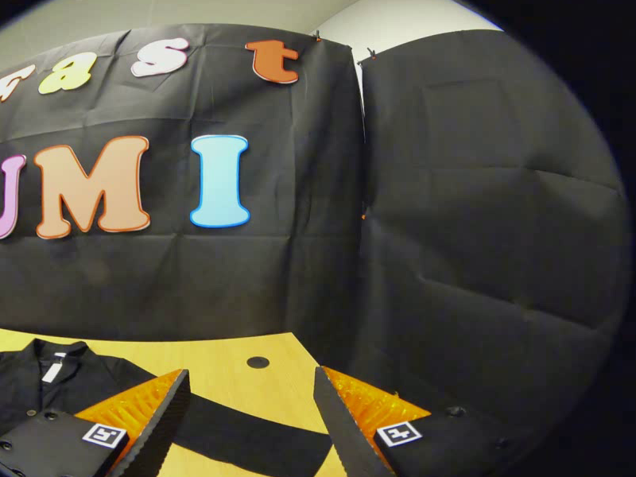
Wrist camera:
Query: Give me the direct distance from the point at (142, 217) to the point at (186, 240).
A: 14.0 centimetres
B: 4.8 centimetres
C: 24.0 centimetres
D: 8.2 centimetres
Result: A: 14.0 centimetres
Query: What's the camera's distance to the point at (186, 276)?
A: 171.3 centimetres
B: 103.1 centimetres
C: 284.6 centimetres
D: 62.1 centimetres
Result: D: 62.1 centimetres
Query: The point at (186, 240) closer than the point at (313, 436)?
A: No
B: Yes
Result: A: No
